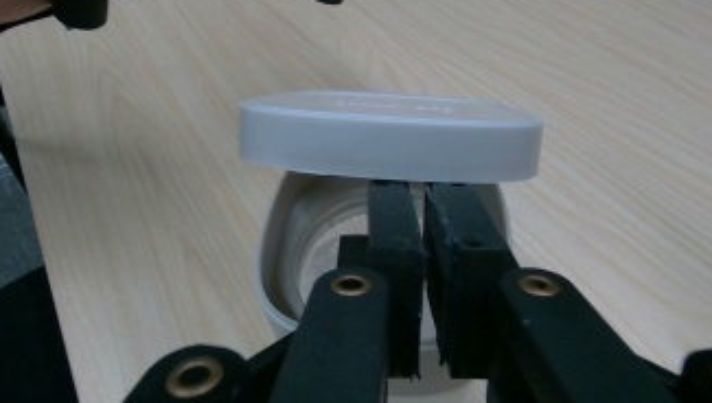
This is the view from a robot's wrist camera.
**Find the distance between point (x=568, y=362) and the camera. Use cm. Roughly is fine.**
5cm.

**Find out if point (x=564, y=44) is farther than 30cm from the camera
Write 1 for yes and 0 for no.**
1

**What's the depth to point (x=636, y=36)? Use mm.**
378mm.

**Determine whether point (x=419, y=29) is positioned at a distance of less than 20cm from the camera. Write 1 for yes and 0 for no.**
0

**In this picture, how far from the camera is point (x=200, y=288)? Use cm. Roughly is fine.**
25cm.

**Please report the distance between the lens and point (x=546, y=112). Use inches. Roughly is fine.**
13in.

